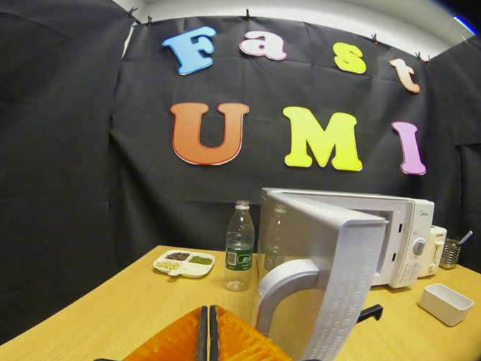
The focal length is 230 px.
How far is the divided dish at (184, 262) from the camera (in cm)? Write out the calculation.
Real size ~ 15.3 cm
Edge pixels: (155, 261), (212, 266)
Size in the image = sqrt((212 - 155)**2 + (266 - 261)**2) = 57 px
Depth = focal length * real size / size in the image = 230 * 15.3 / 57 = 61.7 cm
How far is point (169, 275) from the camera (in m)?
0.51
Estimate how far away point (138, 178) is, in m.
0.81
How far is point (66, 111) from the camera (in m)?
0.56
